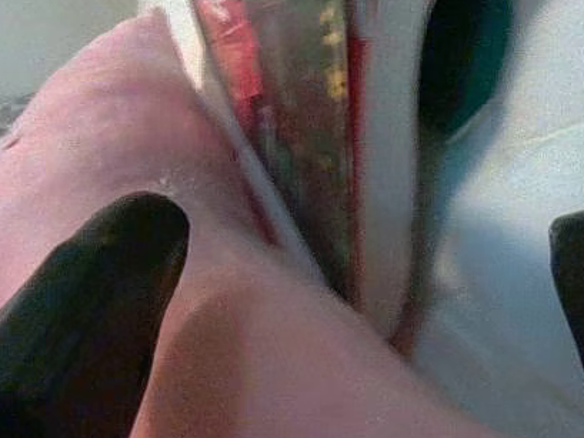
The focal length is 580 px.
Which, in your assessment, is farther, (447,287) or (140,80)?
(140,80)

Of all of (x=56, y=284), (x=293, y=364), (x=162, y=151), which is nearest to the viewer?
(x=56, y=284)

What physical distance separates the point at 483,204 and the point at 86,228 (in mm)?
77

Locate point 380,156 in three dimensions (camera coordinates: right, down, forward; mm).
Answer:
(19, -13, 118)

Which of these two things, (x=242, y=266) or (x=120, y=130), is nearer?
(x=242, y=266)

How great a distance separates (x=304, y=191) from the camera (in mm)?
155

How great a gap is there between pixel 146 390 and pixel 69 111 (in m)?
0.168

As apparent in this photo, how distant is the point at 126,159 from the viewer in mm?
185

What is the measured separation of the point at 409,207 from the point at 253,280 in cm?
3.7

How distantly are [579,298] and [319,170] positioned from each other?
0.223ft

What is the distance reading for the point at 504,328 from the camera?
11.2cm

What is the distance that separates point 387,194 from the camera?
0.123m

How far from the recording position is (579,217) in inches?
3.71

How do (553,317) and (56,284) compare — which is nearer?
(56,284)

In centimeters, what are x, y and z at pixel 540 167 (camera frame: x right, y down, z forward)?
(4.8, -1.0, 10.7)

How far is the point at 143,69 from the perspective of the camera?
26.6 cm

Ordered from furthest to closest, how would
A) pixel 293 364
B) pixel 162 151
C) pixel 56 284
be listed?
pixel 162 151 > pixel 293 364 > pixel 56 284

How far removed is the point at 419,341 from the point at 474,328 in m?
0.020

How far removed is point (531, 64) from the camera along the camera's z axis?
10.3 centimetres

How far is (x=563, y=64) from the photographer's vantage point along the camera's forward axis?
9.9 cm

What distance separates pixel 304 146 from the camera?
0.143 metres

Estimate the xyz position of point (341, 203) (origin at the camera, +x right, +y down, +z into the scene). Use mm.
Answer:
(12, -4, 130)
